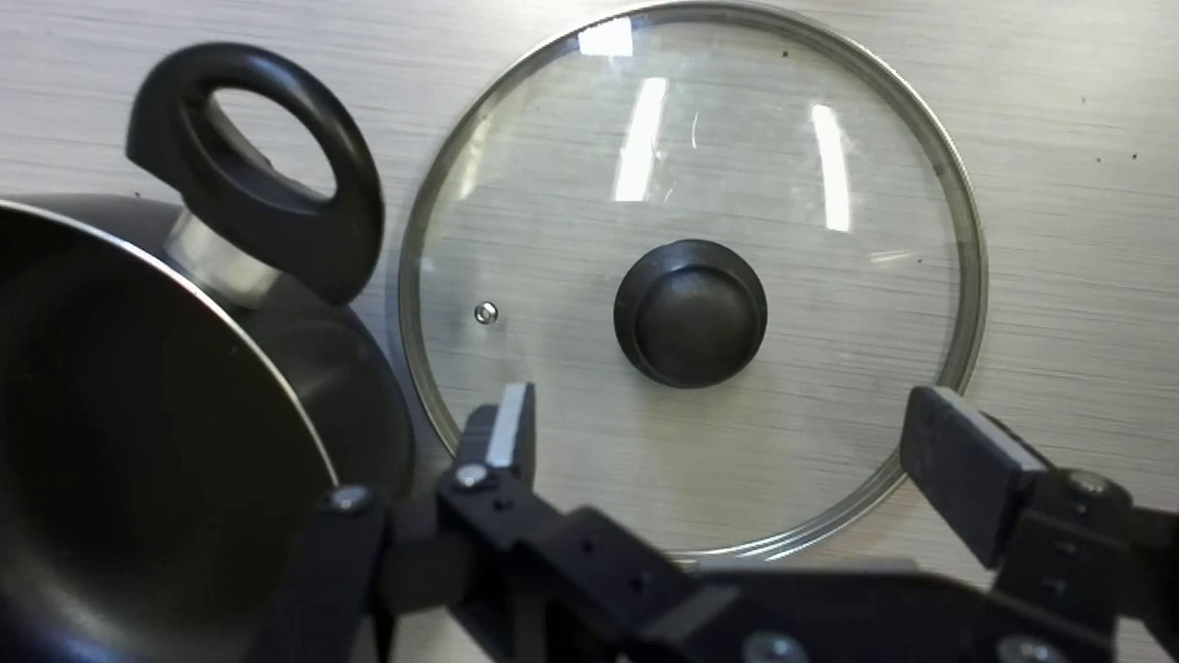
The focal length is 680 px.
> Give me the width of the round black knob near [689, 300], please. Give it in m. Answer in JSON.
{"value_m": 0.055}
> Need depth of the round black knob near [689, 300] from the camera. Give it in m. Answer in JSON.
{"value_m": 0.235}
